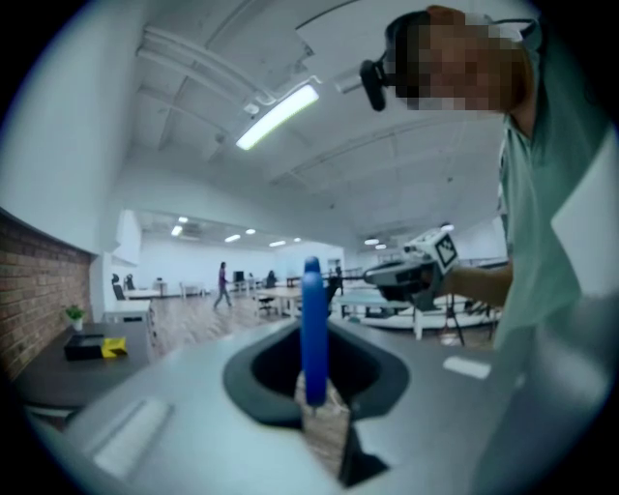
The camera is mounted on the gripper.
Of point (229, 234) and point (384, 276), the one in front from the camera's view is point (384, 276).
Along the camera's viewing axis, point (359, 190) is 4.4 m out.
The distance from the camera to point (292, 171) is 3.2 m.
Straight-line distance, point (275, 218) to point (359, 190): 2.8 m.
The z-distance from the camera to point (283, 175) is 3.3 m.
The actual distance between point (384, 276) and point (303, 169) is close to 3.5 m.
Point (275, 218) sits 3.5 m from the camera.
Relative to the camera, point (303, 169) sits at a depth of 3.1 m.
